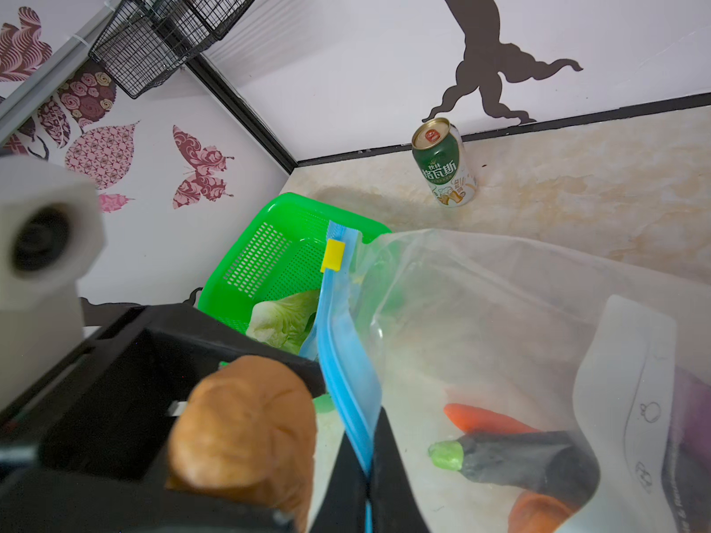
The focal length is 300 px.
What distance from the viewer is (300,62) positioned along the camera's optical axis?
0.589m

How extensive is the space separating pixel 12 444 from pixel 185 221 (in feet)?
2.346

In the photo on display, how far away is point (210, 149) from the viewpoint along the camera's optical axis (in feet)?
2.440

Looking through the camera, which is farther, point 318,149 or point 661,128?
point 318,149

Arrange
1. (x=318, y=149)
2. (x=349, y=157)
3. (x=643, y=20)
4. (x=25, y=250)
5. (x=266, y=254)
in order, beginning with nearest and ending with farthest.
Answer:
(x=25, y=250)
(x=643, y=20)
(x=266, y=254)
(x=349, y=157)
(x=318, y=149)

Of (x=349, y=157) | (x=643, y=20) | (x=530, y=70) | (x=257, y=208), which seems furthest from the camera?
(x=257, y=208)

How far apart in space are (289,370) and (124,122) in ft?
2.406

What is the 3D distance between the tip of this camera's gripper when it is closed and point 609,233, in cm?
35.9

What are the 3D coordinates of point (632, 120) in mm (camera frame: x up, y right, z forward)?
(173, 350, 357)

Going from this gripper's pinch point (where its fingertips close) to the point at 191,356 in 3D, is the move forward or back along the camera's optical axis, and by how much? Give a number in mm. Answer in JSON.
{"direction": "forward", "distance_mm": 46}

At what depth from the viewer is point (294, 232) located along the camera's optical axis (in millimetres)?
623

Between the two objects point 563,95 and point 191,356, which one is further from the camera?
point 563,95

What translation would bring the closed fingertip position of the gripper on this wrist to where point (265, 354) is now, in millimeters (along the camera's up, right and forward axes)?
(9, -43, 42)

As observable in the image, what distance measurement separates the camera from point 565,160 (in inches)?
15.09

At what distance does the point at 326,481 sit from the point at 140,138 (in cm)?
70.5

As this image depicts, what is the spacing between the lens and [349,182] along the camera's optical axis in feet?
2.132

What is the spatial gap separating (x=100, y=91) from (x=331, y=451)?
737 millimetres

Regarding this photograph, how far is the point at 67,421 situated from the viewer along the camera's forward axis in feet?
0.340

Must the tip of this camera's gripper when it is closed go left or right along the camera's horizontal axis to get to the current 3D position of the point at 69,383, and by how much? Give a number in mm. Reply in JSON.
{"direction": "left", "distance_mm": 106}

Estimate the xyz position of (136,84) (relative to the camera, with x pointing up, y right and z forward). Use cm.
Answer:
(34.0, -43.4, 59.7)

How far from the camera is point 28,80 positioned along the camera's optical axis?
504mm

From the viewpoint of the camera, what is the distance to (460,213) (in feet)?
1.445

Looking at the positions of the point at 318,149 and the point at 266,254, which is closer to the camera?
the point at 266,254

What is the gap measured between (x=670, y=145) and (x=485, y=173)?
0.663ft

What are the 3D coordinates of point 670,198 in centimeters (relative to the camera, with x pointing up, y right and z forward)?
(6.7, 32.9, 29.7)

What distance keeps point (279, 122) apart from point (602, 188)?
2.297ft

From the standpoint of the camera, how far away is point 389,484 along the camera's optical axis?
66 millimetres
